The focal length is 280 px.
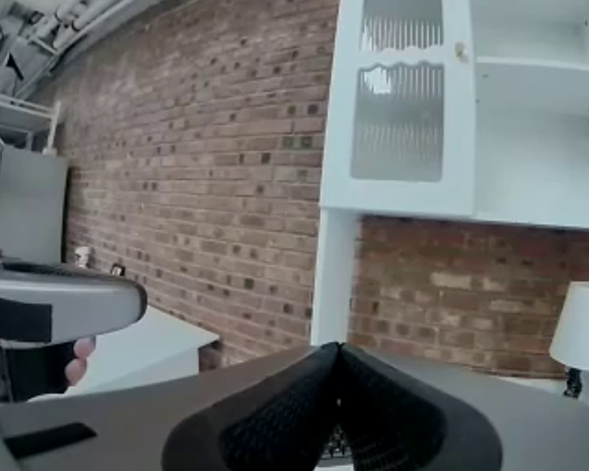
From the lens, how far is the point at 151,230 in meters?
1.34

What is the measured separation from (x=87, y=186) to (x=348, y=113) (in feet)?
6.37

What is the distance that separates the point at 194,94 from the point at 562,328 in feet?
5.17

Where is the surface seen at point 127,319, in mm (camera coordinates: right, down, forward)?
(-89, 45, 140)

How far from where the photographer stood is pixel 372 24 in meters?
0.50

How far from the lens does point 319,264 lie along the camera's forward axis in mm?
593

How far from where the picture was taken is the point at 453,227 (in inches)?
28.23

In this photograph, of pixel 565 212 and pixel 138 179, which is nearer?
pixel 565 212

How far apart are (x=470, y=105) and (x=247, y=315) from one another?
993 mm

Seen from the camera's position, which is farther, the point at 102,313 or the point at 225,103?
the point at 225,103

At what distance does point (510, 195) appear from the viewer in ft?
1.91

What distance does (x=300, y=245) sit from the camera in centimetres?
95.7

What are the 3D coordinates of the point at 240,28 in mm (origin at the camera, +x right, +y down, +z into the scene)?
(-280, -929, 1083)

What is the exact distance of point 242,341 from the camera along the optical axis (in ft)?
3.58

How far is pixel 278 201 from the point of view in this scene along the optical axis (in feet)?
3.26

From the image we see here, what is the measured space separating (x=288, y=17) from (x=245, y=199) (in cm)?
77.9

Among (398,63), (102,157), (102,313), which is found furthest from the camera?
(102,157)

